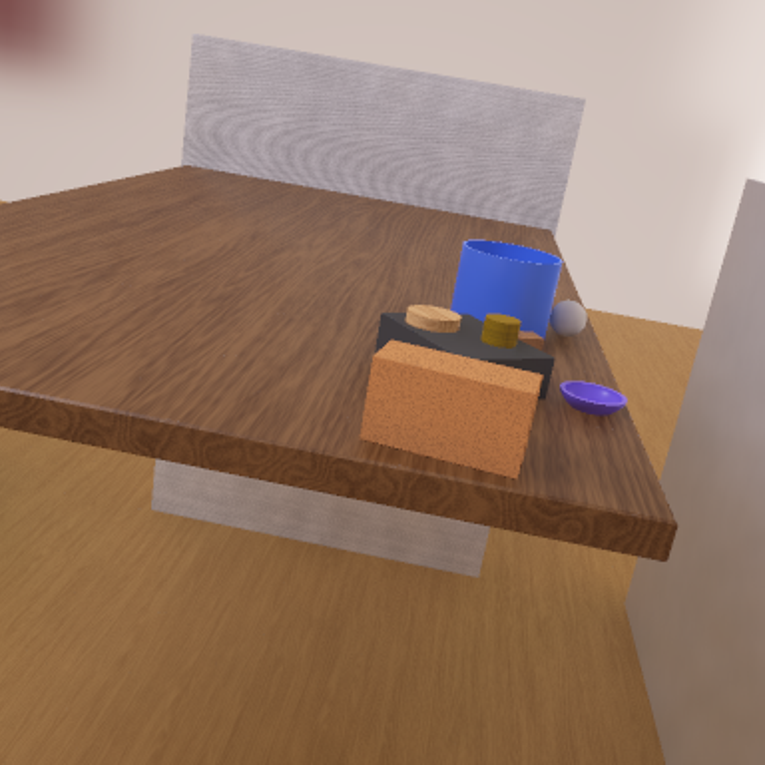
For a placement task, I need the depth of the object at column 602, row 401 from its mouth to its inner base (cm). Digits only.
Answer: 1.0
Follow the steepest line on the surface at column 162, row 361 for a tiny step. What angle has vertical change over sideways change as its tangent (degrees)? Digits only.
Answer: 0
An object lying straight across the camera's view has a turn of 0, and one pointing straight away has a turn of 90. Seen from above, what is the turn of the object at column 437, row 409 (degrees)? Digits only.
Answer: 15
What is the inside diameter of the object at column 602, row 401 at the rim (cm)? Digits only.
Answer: 4.9
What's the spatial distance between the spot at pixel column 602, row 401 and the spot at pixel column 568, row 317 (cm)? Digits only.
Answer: 21.1
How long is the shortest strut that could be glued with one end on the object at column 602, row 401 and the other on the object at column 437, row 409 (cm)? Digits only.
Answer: 12.6
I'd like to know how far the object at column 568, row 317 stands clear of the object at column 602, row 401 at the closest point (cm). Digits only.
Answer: 19.3
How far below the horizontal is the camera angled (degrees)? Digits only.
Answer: 18
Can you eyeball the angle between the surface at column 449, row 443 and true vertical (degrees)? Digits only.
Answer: 0
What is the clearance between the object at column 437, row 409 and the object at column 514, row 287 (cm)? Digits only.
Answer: 29.8
